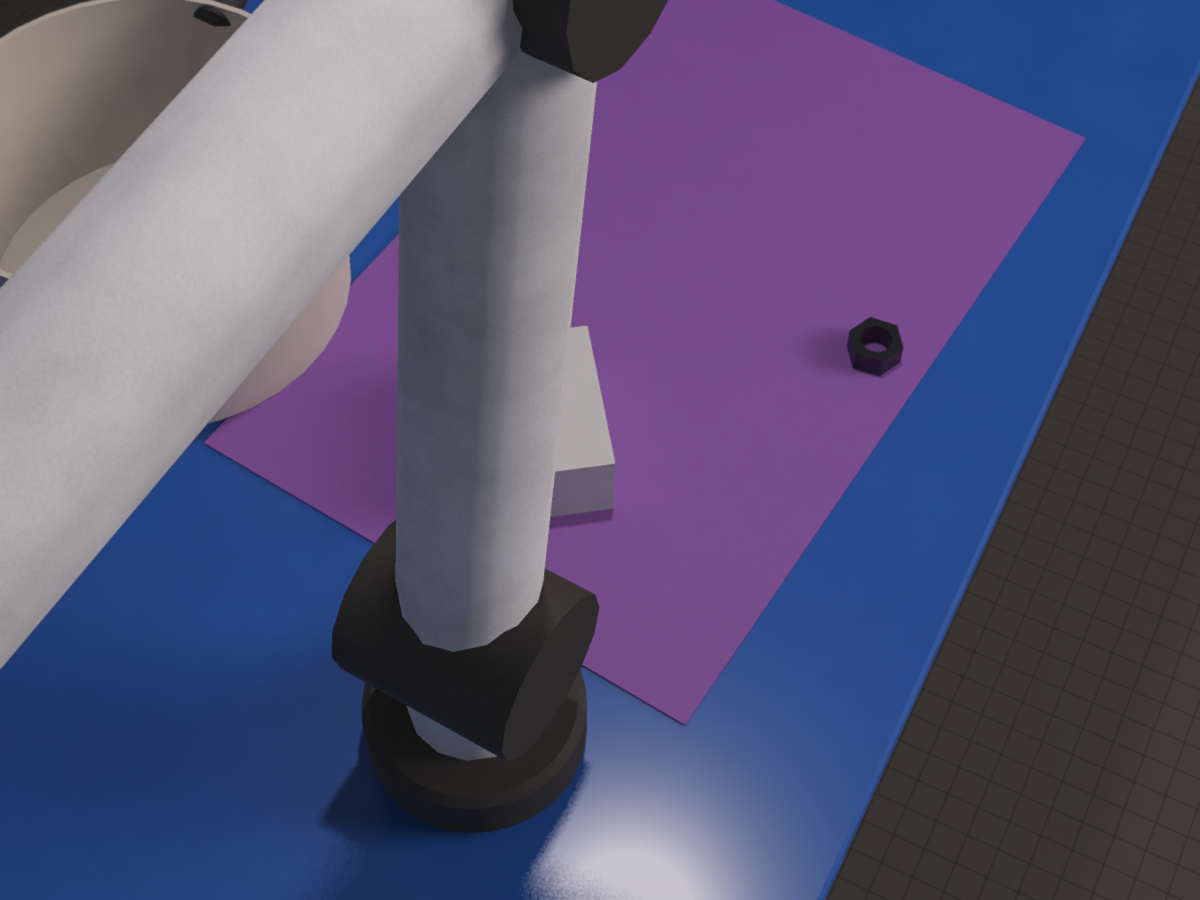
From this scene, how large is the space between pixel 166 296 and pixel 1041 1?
0.823 meters

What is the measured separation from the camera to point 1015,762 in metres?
1.870

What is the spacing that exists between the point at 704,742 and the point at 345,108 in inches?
18.33

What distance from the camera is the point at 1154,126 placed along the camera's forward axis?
3.520 ft

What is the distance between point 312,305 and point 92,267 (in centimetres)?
50.5

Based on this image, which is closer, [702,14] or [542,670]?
[542,670]

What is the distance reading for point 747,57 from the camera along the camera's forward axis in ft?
3.607

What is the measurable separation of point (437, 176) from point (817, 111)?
1.834ft

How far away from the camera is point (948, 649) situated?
6.369 ft

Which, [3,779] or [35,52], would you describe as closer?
[3,779]

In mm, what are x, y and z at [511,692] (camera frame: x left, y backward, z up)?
(35, -726, -95)

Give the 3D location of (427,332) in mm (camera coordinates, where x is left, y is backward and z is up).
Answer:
(57, -609, 39)

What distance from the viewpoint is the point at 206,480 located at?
0.931 metres

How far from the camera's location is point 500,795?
2.629 feet

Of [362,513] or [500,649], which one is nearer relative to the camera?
[500,649]

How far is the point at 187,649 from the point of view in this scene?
878mm

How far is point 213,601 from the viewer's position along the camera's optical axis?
35.12 inches

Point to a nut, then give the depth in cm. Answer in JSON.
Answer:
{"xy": [878, 335], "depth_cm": 97.6}
